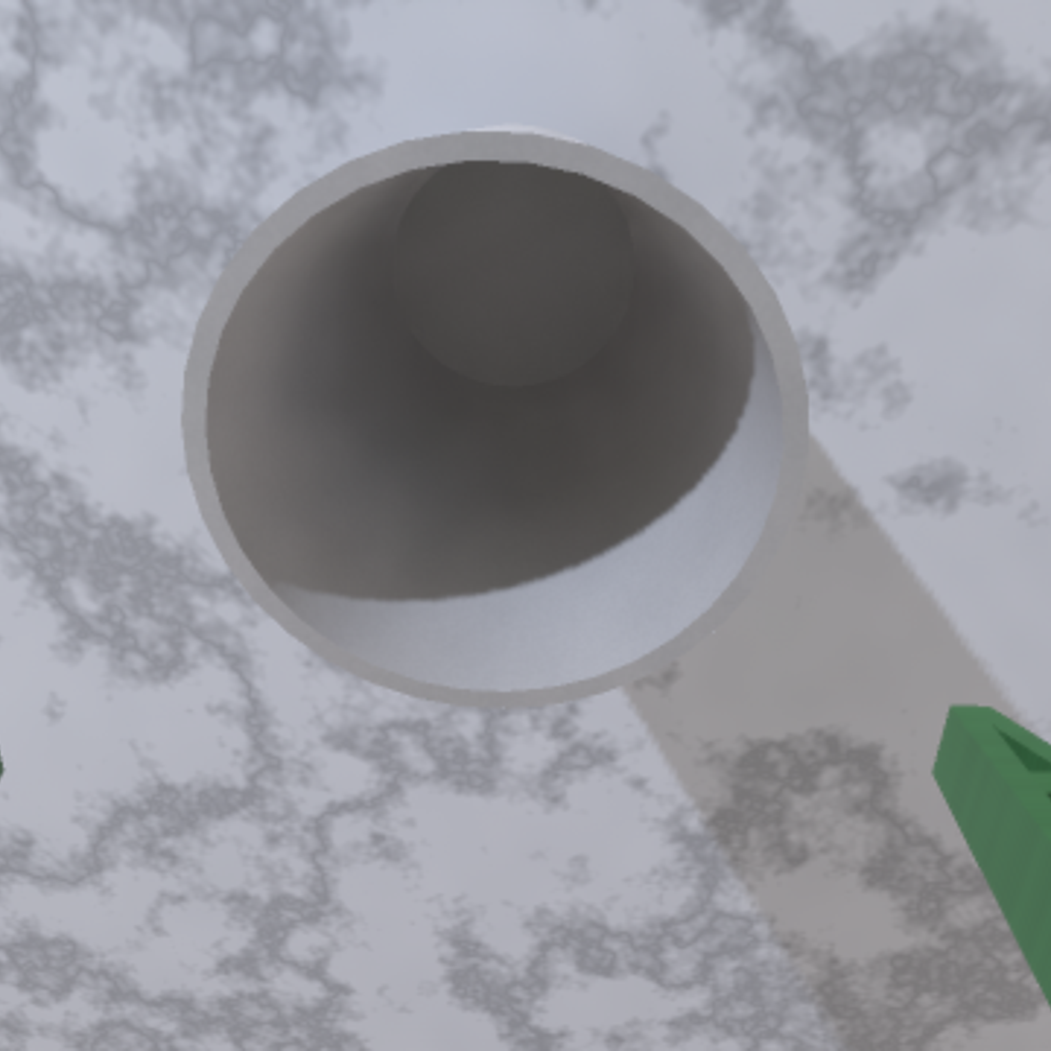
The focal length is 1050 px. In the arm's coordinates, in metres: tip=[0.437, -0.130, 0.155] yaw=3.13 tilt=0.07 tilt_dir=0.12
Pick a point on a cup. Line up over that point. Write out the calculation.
Cup: at (494, 418)
Going straight down, the gripper lands at: (514, 307)
Offset right in the picture ~ -0.003 m
Offset up in the picture ~ -0.018 m
Picture right, in the arm's axes = (cos(yaw), sin(yaw)) = (cos(3.13), sin(3.13)) = (-1.000, 0.012)
Picture up, in the arm's axes = (-sin(yaw), cos(yaw)) = (-0.012, -1.000)
Move = offset right * picture right + offset up * picture up = -0.003 * (-1.000, 0.012) + (-0.018) * (-0.012, -1.000) = (0.003, 0.018) m
New position = tip + move = (0.437, -0.130) + (0.003, 0.018) = (0.440, -0.112) m
Distance to move = sqrt(0.003**2 + 0.018**2) = 0.018 m
Lined up before the move (within 0.02 m)? 0.018 < 0.02, so yes
